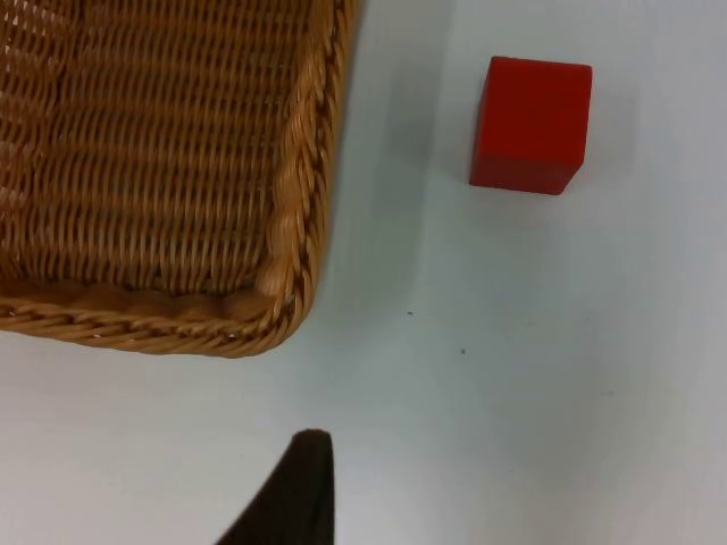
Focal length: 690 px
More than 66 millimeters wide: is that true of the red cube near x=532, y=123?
no
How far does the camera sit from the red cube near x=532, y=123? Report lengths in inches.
13.1 inches
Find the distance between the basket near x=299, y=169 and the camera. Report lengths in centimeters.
32.5 centimeters
